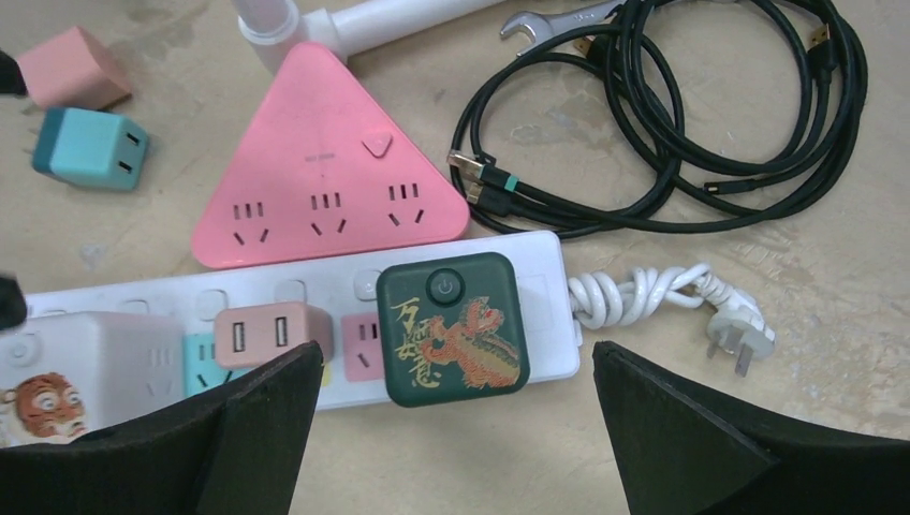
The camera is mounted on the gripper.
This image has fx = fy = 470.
Input: Assuming x increases rightward, does the plug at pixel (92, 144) have a larger x-coordinate than the image's centre pixel?
[1] no
[2] yes
Output: 1
Input: Which direction, as seen by the camera, would carry the plug away from the pink triangular power strip at pixel (333, 190) rather than toward it: right or left?
[1] right
[2] left
Output: 2
Input: Taking image rows numbered from the bottom, is the row of the pink triangular power strip at pixel (333, 190) minus the row of the dark green cube adapter negative or positive?
[1] negative
[2] positive
Output: 2
